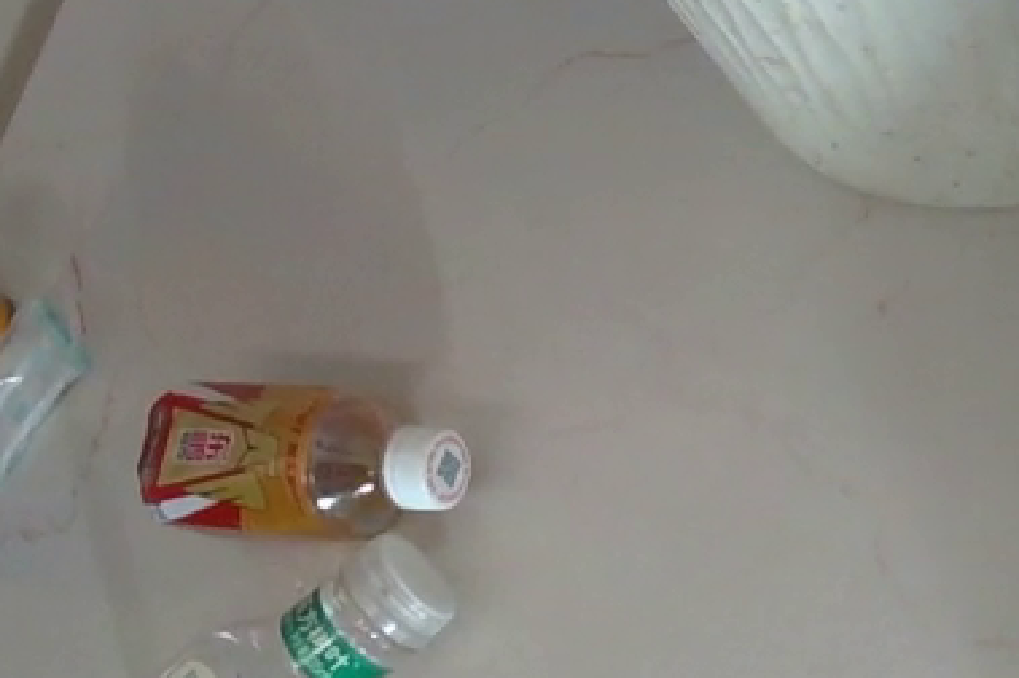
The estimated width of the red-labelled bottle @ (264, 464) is 5.6 centimeters.
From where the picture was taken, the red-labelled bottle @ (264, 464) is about 38.0 centimeters away.
